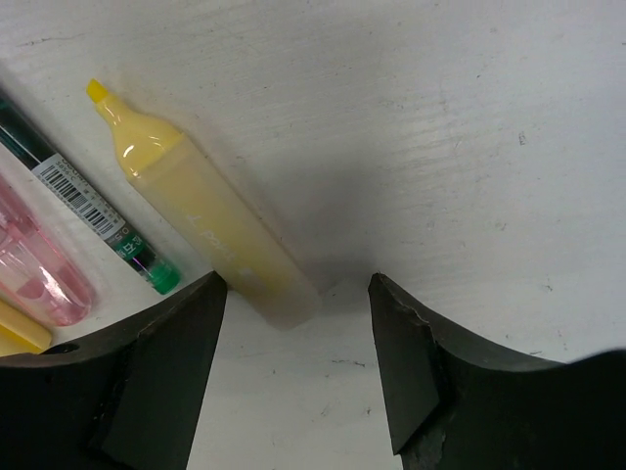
### need width of the yellow marker located at (163, 165)
Probably around 2.2 cm.

### The yellow marker located at (163, 165) is how far from the camera?
It's 11.4 cm away.

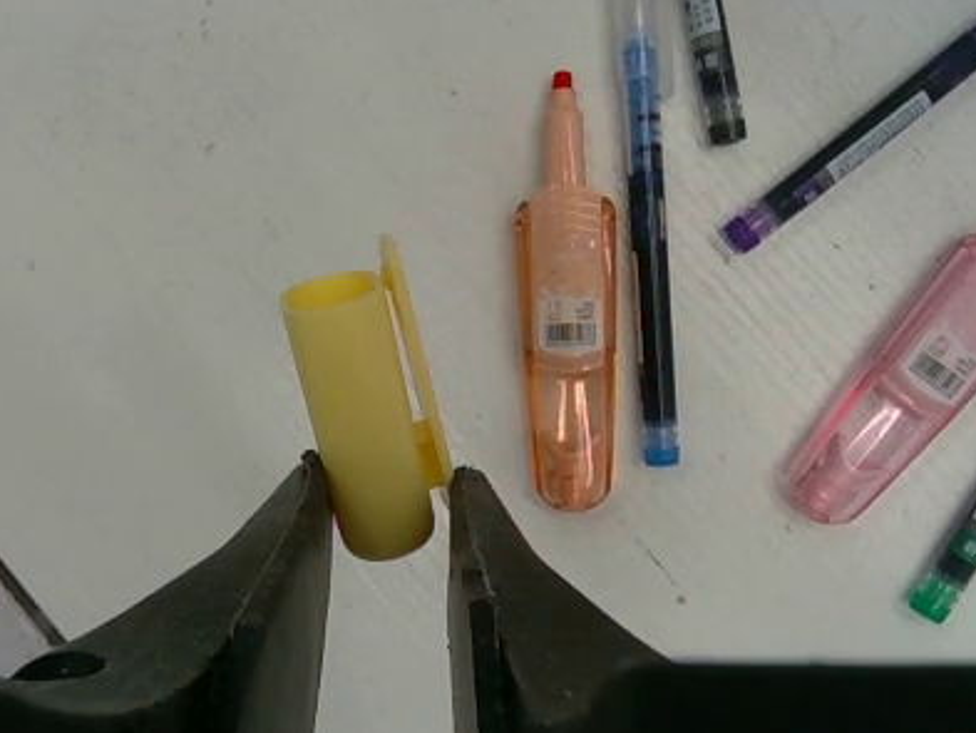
### need width of the orange marker
Probably around 2.4 cm.

### The yellow clip cap located at (386, 458) is how far from the camera?
It's 13.5 cm away.

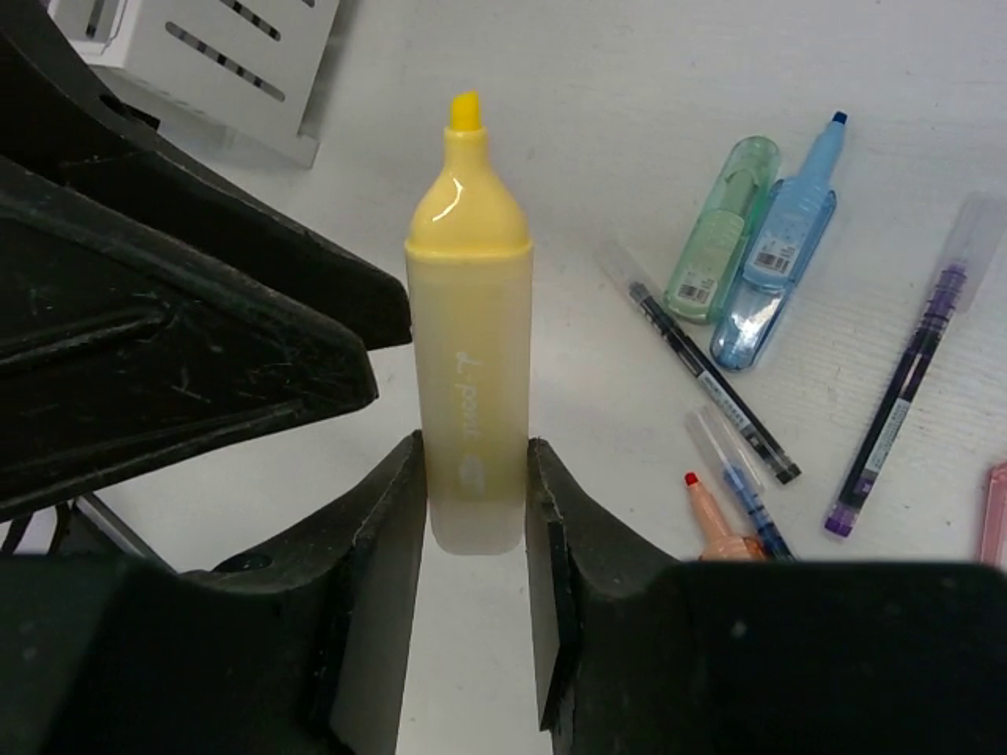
### need width of the green pen located at (735, 203)
Probably around 2.3 cm.

### The green pen located at (735, 203) is how far from the camera?
It's 27.1 cm away.

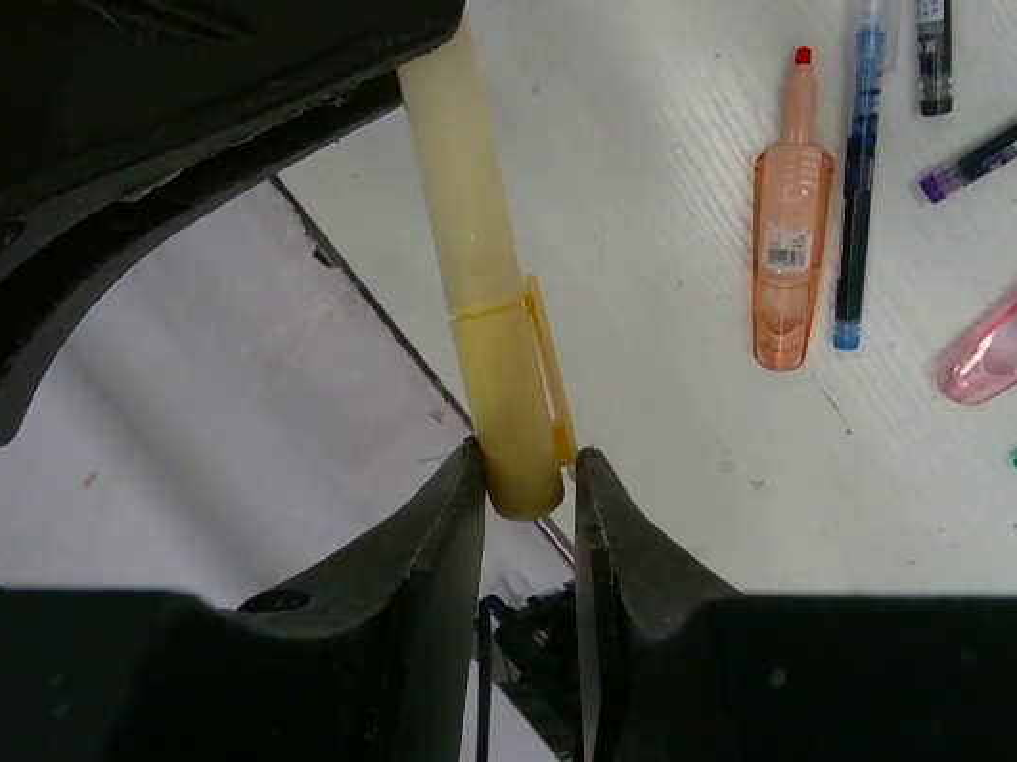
### need width of the yellow clip cap located at (506, 347)
Probably around 1.7 cm.

### The orange marker is how far from the camera?
It's 25.7 cm away.

